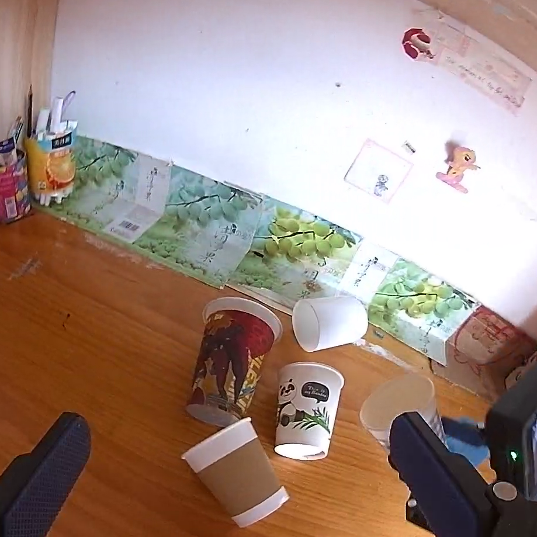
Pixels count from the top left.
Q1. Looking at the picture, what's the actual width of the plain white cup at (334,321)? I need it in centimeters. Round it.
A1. 6

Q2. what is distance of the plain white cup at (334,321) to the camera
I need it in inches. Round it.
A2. 17

